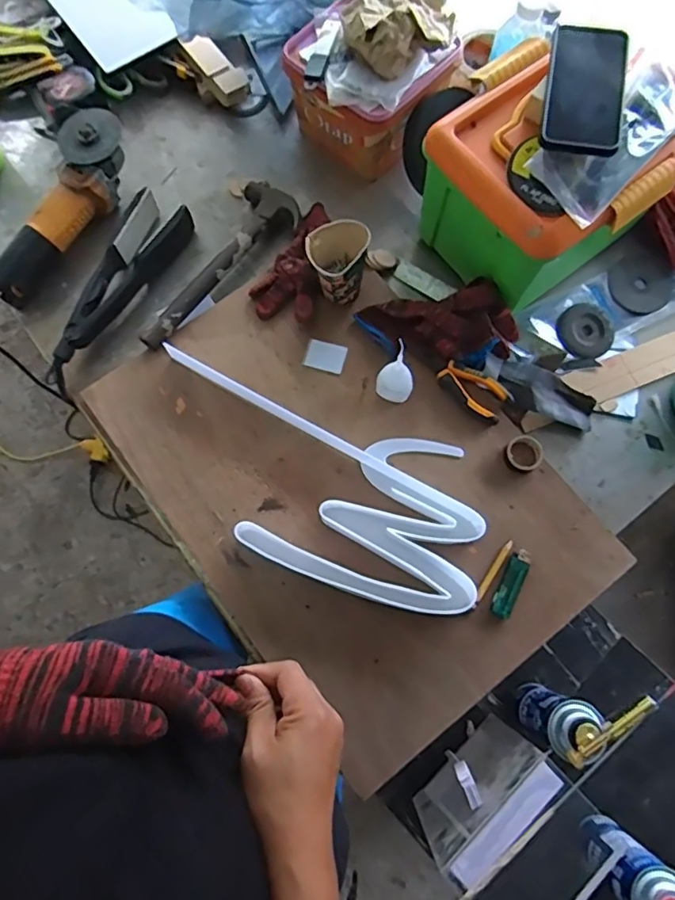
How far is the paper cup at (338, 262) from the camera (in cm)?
73.1
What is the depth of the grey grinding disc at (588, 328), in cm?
76.2
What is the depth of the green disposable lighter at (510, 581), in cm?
66.0
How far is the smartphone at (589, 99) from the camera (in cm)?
60.1
